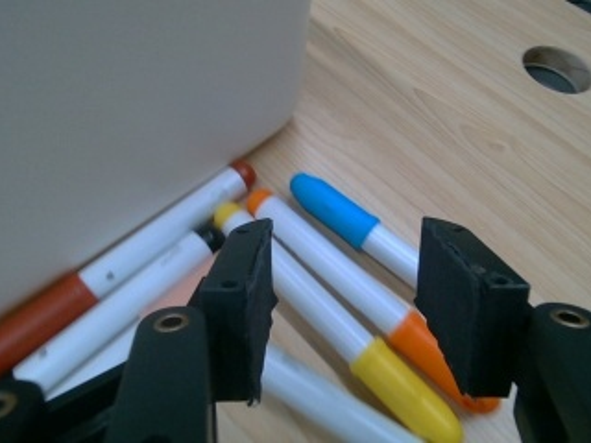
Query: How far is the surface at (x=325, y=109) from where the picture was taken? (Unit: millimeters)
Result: Around 238mm
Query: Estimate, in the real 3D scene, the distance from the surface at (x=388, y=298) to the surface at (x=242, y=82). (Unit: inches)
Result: Around 4.2in
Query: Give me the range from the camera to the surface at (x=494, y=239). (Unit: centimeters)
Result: Around 19.8cm
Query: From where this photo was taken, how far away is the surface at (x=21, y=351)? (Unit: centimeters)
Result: Around 15.0cm
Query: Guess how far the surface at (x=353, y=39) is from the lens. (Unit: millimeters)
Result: Around 273mm
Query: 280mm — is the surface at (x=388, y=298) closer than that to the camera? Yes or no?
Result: Yes
